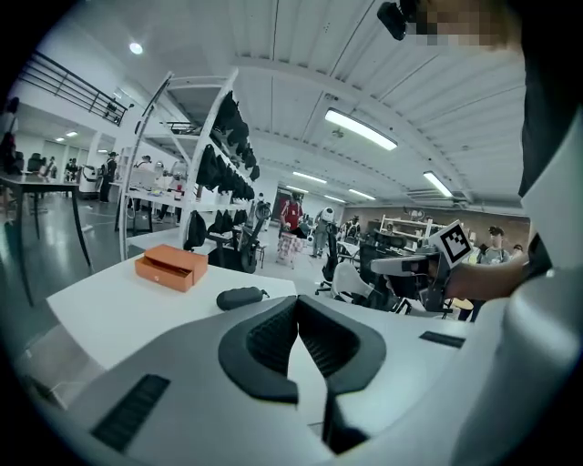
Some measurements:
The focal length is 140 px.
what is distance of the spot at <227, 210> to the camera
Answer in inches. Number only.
53.4

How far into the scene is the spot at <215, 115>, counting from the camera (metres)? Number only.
0.631

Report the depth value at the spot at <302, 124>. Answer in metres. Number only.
2.323

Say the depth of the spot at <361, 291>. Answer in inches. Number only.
46.3

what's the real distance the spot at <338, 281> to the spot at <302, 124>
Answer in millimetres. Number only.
2835

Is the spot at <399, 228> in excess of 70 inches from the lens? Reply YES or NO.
YES

